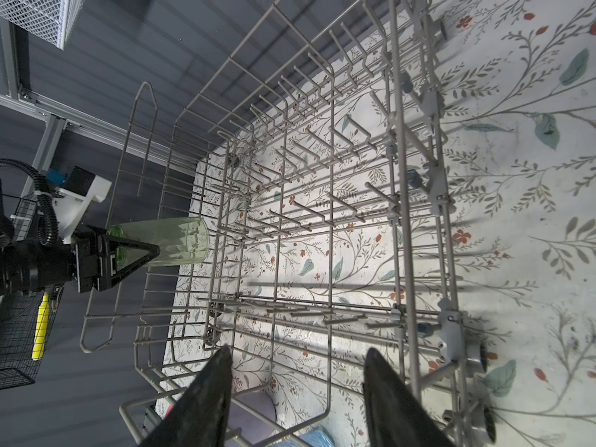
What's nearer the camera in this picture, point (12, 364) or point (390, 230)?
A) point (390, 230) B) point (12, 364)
A)
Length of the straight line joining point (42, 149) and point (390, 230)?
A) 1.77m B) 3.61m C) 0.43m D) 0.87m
D)
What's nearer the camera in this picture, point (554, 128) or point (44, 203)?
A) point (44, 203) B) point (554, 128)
B)
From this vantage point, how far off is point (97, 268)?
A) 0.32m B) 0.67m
A)
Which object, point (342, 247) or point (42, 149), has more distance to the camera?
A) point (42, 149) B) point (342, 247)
A)
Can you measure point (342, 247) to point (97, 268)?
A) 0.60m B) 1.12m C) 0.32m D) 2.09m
C)
